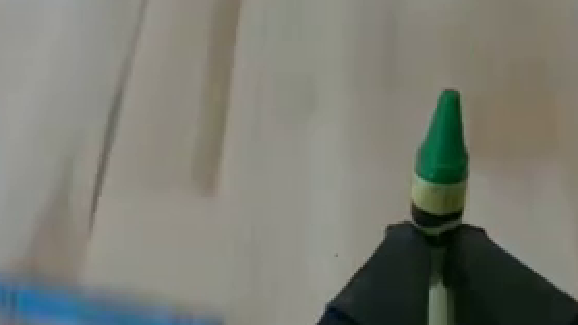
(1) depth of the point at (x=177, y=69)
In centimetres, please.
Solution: 29.0
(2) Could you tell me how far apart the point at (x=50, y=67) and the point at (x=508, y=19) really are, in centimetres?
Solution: 19.9
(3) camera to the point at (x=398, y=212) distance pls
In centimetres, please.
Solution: 24.3
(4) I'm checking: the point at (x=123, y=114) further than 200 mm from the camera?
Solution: yes
